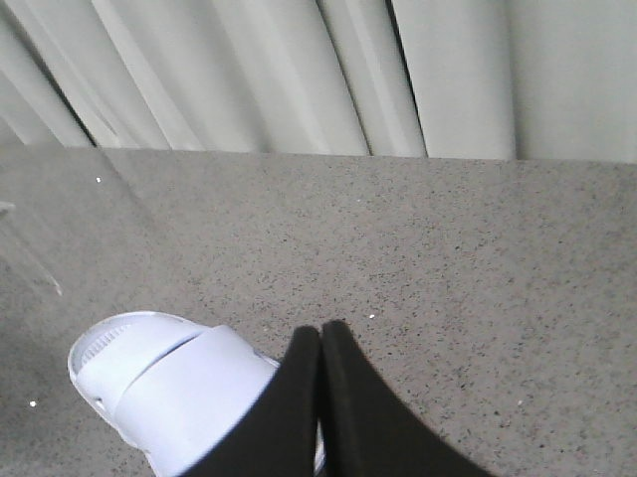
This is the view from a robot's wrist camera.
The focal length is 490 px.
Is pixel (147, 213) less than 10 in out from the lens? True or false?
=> False.
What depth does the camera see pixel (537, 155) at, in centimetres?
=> About 50 cm.
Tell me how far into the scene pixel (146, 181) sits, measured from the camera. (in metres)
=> About 0.75 m.
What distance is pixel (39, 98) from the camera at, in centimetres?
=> About 93 cm.
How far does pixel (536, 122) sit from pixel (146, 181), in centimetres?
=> About 55 cm.
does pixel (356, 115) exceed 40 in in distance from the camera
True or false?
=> False.
